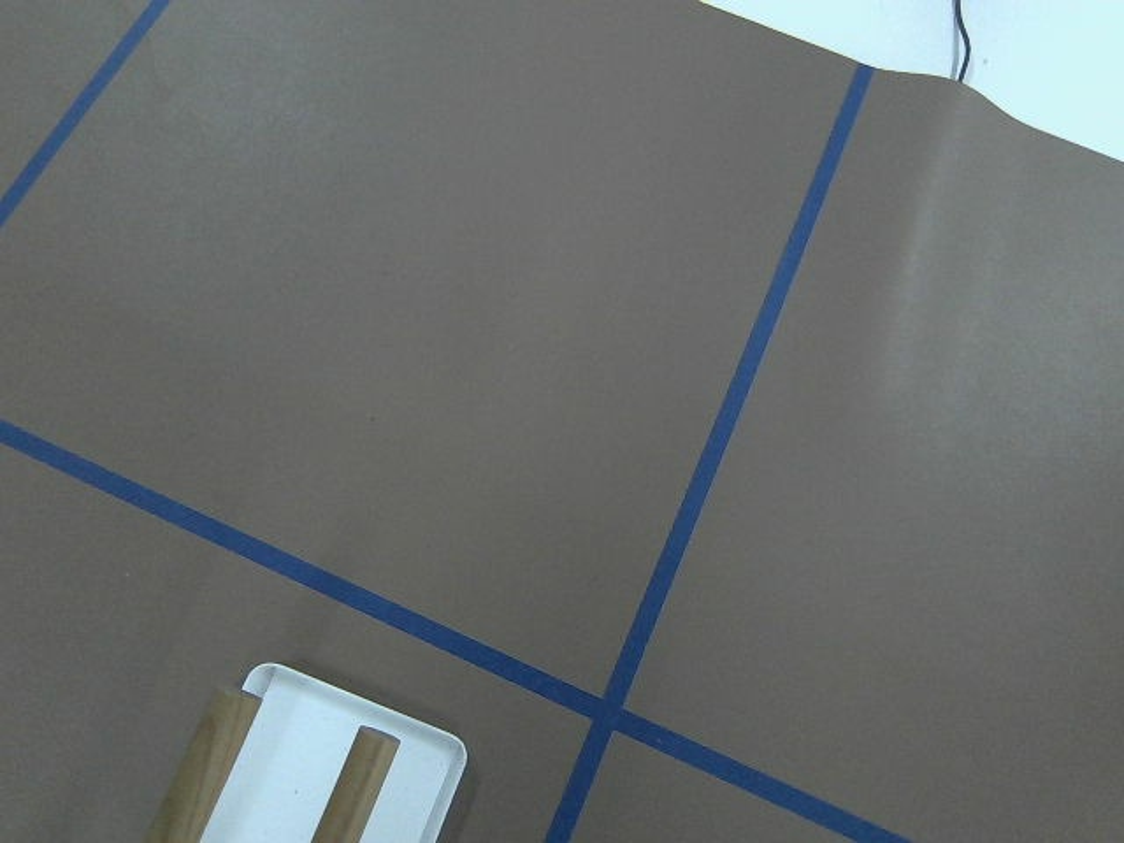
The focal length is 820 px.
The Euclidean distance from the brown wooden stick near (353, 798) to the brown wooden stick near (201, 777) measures 1.9 inches.
